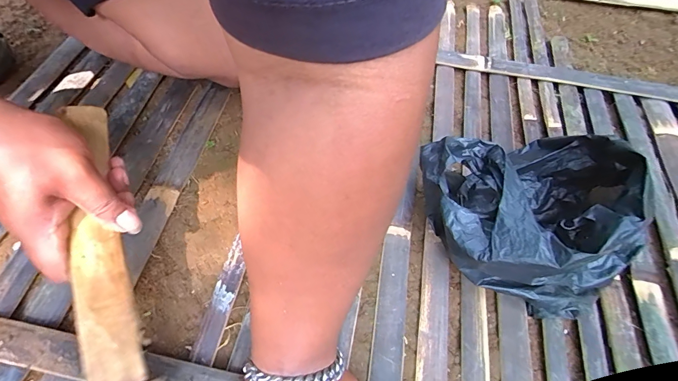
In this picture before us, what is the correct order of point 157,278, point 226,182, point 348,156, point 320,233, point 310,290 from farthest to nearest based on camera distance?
point 226,182 > point 157,278 > point 310,290 > point 320,233 > point 348,156

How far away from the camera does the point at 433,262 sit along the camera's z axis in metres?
0.356

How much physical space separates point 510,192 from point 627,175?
119mm

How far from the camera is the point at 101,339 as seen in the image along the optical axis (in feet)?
0.811

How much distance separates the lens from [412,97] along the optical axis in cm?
13.7

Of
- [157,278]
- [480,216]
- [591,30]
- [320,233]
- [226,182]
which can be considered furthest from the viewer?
[591,30]

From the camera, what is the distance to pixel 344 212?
0.155 meters

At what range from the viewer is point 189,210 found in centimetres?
38.2

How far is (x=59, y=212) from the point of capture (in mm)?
256

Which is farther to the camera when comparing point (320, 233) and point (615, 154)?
point (615, 154)

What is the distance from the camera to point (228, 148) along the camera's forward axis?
433 mm

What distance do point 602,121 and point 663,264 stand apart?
19.4 cm

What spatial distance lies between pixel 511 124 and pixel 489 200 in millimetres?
141

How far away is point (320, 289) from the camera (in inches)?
7.98

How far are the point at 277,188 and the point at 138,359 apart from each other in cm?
19.1

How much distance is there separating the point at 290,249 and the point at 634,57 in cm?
68.0

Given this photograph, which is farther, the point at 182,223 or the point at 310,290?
the point at 182,223

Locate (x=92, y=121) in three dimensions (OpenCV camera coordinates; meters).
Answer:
(-0.220, -0.062, 0.318)

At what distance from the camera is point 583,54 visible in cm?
57.7

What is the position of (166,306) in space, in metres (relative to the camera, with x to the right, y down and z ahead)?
(-0.158, 0.107, 0.327)

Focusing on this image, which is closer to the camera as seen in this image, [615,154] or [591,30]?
[615,154]

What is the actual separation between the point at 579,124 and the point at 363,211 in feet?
1.456

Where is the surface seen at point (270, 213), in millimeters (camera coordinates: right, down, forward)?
(-33, 11, 169)
